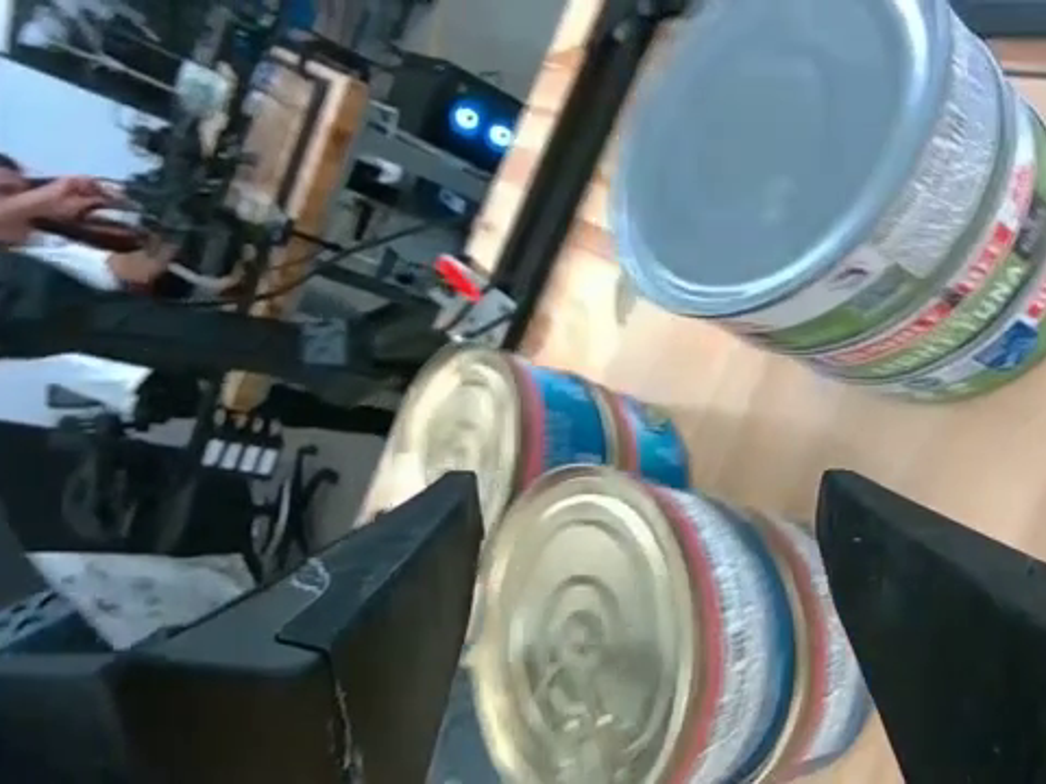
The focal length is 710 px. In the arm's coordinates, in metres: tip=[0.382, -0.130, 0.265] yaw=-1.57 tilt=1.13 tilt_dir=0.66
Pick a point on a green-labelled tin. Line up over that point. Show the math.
Green-labelled tin: pixel (1040, 319)
Spot straight below the gripper: (1028, 591)
Gap right in the image ≈ 0.026 m
Gap up in the image ≈ 0.063 m
Image right, in the arm's axes = (cos(yaw), sin(yaw)) = (cos(-1.57), sin(-1.57)) = (0.001, -1.000)
Image up, in the arm's axes = (-sin(yaw), cos(yaw)) = (1.000, 0.001)
Move = gap right × image right + gap up × image up = 0.026 × (0.001, -1.000) + 0.063 × (1.000, 0.001) = (0.063, -0.026) m
Target = tip + move = (0.382, -0.130) + (0.063, -0.026) = (0.445, -0.156) m
Distance to move = √(0.063² + (-0.026)²) = 0.068 m
Lined up already (within 0.02 m)? 0.068 ≥ 0.02, so no
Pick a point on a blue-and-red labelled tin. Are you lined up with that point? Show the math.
Blue-and-red labelled tin: pixel (652, 454)
Spot straight below the gripper: (1028, 591)
Gap right in the image ≈ -0.109 m
Gap up in the image ≈ 0.062 m
Image right, in the arm's axes = (cos(yaw), sin(yaw)) = (cos(-1.57), sin(-1.57)) = (0.001, -1.000)
Image up, in the arm's axes = (-sin(yaw), cos(yaw)) = (1.000, 0.001)
Move = gap right × image right + gap up × image up = -0.109 × (0.001, -1.000) + 0.062 × (1.000, 0.001) = (0.062, 0.109) m
Target = tip + move = (0.382, -0.130) + (0.062, 0.109) = (0.444, -0.021) m
Distance to move = √(0.062² + 0.109²) = 0.125 m
Lined up (within 0.02 m)? 0.125 ≥ 0.02, so no
